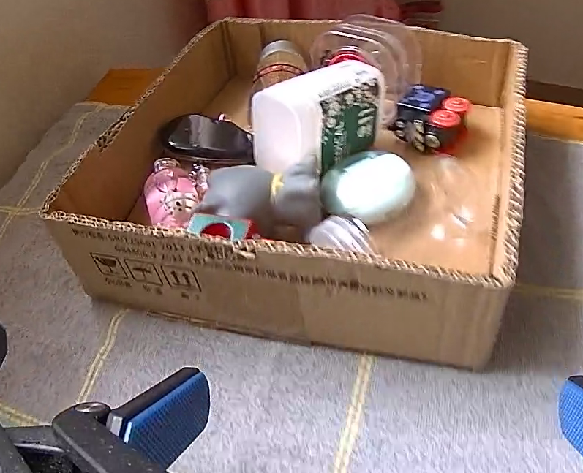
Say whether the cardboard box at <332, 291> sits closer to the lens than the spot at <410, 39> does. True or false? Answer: true
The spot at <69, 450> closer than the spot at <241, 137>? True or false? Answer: true
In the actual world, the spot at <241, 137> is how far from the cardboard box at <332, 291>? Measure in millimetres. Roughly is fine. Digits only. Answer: 170
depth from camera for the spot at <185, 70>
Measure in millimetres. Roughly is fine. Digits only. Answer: 410
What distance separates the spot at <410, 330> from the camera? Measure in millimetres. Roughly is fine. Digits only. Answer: 260
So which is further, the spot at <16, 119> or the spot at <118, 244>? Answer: spot at <16, 119>
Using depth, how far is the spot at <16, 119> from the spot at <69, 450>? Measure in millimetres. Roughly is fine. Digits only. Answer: 468
